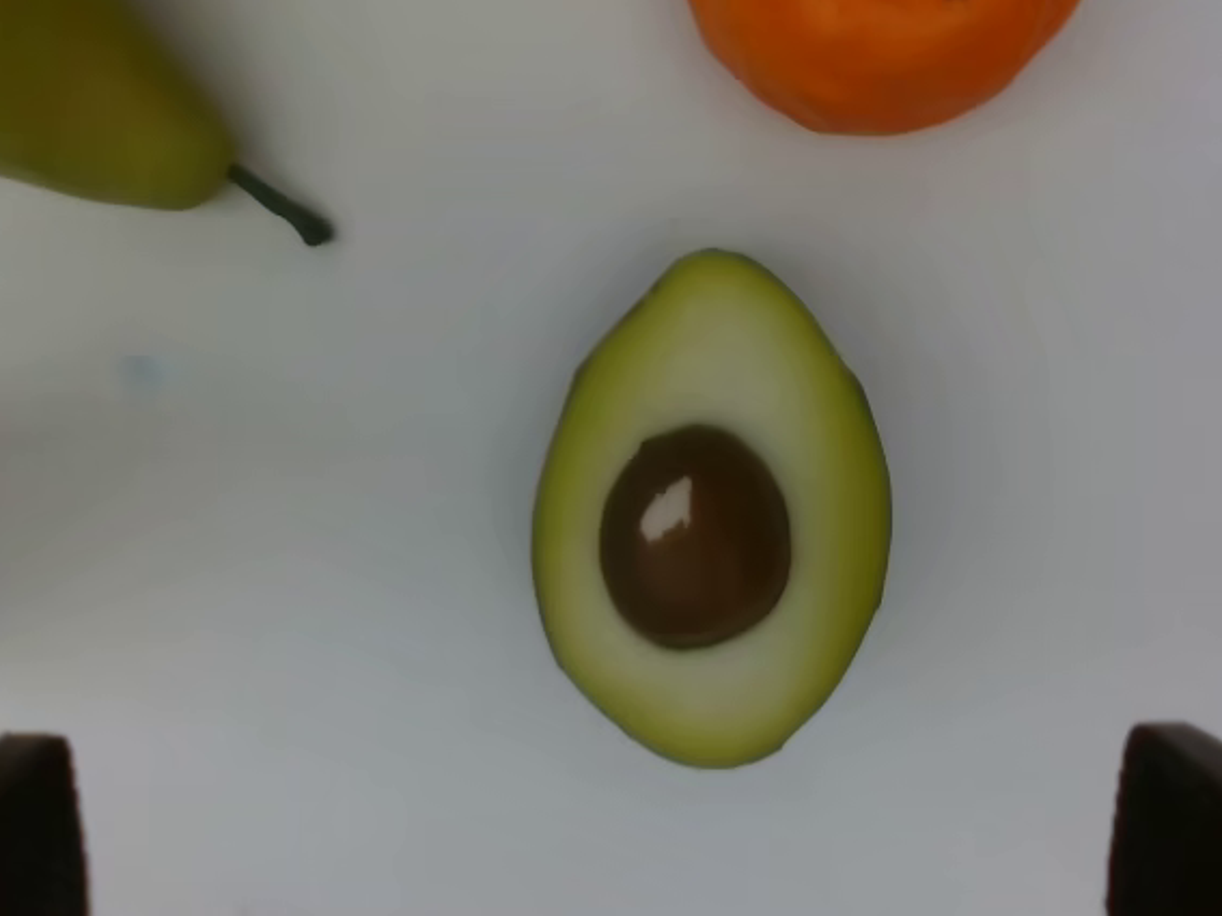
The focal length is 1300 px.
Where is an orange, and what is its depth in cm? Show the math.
Location: (886, 18)
Edges: (703, 38), (1050, 38)
Apparent span = 1050 − 703 = 347 px
Physical span ≈ 6.1 cm
Distance = focal length × physical span / apparent span = 1300 × 6.1 / 347 = 22.9 cm
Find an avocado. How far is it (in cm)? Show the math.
Location: (712, 507)
Edges: (567, 676), (851, 375)
Apparent span = √((851 − 567)² + (676 − 375)²) = 414 px
Physical span ≈ 7.7 cm
Distance = focal length × physical span / apparent span = 1300 × 7.7 / 414 = 24.2 cm
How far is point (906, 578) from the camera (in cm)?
27.2
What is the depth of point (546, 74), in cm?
27.1
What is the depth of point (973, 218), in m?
0.269
